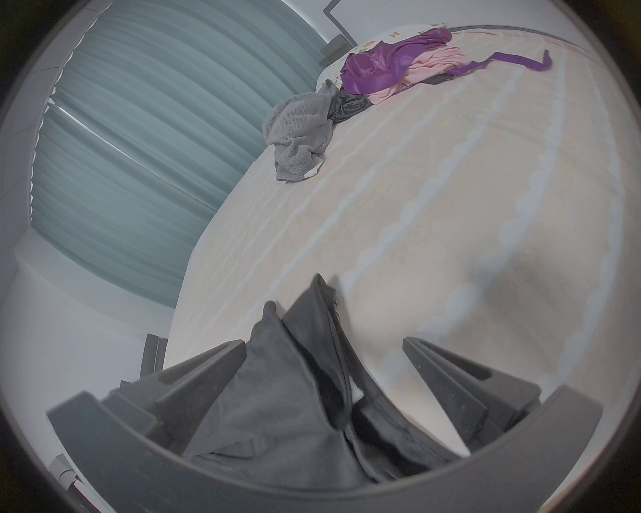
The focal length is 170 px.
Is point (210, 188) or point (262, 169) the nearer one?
point (262, 169)

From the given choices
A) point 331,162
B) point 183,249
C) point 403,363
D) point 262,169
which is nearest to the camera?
point 403,363

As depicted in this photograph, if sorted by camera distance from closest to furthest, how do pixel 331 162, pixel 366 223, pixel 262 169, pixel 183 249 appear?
pixel 366 223 → pixel 331 162 → pixel 262 169 → pixel 183 249

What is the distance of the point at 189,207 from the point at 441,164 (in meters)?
1.759

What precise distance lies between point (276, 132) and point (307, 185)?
13.6 centimetres

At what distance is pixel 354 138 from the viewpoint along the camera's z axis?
258 mm

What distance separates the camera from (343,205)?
19.8 centimetres

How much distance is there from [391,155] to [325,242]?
133 millimetres

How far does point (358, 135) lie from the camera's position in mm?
255

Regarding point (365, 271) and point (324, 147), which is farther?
point (324, 147)

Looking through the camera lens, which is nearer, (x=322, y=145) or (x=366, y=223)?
(x=366, y=223)

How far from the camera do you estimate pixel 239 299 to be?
0.875 ft

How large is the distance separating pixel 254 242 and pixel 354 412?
0.309m

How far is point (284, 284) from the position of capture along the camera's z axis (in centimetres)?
20.5

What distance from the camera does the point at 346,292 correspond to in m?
0.147

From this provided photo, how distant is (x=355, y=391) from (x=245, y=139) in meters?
1.558

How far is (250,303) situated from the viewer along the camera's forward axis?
9.44 inches

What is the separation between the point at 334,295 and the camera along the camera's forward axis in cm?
15.3

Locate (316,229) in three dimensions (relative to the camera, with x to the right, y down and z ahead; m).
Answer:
(-0.004, -0.032, 0.210)

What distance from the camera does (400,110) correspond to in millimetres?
210

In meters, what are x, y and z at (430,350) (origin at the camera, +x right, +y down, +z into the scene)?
(0.053, 0.046, 0.069)

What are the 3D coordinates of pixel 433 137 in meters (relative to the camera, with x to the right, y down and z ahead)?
(0.126, -0.132, 0.148)
